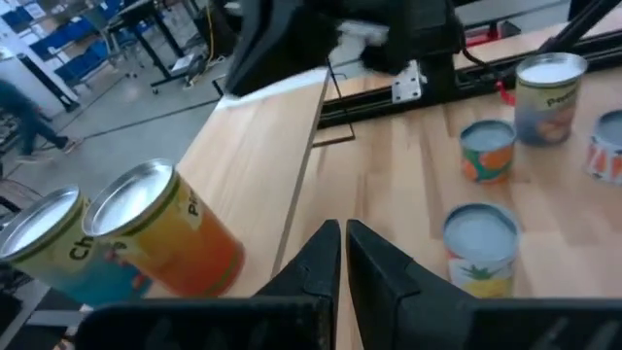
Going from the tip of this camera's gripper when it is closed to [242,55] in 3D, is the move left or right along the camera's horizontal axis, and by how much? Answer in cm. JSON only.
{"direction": "left", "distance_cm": 6.4}

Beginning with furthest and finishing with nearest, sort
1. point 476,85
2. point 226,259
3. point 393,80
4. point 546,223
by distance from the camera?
1. point 393,80
2. point 476,85
3. point 546,223
4. point 226,259

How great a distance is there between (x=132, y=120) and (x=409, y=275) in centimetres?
410.3

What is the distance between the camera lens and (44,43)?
440.4 centimetres

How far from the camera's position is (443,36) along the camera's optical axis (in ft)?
1.55

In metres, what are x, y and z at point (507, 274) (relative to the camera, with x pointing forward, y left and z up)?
(0.276, -0.172, -0.085)

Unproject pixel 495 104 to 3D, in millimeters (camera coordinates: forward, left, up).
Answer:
(506, -294, 119)

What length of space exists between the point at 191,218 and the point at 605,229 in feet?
1.30

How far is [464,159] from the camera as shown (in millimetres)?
409

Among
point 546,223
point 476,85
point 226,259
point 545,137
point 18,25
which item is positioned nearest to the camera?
point 226,259

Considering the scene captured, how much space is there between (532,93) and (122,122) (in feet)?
13.57

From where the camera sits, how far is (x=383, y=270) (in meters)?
0.07

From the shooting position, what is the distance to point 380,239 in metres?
0.09

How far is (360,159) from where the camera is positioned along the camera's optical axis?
52.9 centimetres

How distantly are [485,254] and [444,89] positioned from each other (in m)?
0.36

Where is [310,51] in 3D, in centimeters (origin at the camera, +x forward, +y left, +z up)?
(24.5, 0.2, 9.9)

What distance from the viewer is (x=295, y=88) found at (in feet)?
1.52

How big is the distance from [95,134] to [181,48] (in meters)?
1.45

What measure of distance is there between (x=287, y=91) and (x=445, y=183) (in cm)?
26.2

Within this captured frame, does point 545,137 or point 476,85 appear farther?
point 476,85

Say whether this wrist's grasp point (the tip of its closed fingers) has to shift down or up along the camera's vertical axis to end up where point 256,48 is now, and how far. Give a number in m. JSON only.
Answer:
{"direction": "up", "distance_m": 0.116}

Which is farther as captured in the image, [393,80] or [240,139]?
[393,80]

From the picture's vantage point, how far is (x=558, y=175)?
0.38 m

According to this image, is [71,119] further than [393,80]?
Yes

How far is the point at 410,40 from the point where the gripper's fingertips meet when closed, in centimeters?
16.4

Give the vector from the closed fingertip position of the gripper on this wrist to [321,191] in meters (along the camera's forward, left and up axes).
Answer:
(0.402, -0.002, -0.002)

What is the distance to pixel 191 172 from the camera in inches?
15.70
